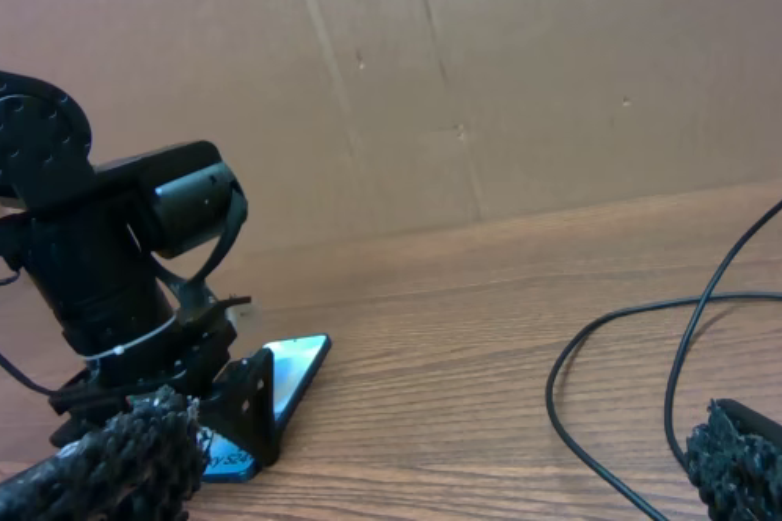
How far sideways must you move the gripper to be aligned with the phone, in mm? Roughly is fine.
From here, 147 mm to the left.
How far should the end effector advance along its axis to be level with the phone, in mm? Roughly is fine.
The phone: 306 mm.
